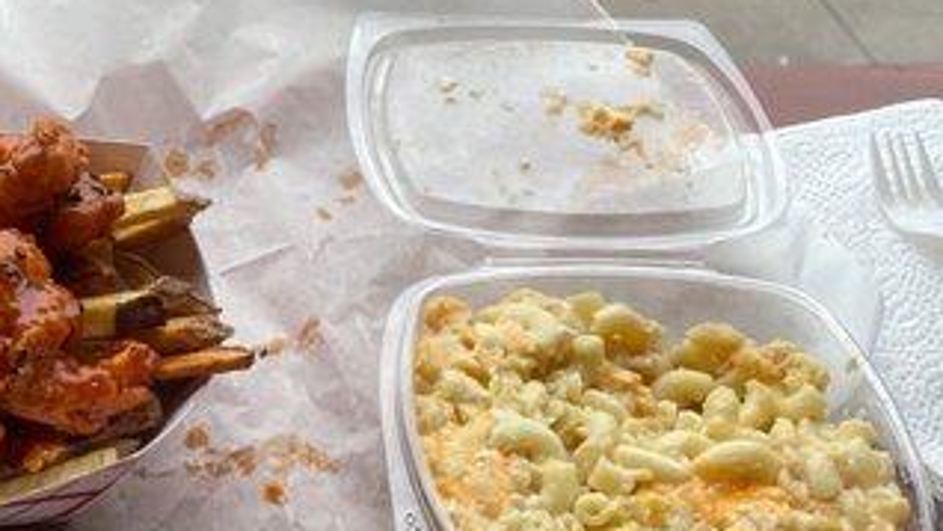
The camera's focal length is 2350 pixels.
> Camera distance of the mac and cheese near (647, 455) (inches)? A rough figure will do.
23in
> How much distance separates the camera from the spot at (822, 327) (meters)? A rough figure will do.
0.62m
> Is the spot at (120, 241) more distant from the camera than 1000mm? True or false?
false
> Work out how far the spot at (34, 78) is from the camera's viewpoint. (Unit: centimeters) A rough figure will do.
69cm
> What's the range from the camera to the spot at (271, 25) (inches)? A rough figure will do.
28in
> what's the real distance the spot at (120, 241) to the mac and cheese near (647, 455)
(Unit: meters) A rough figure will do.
0.14m
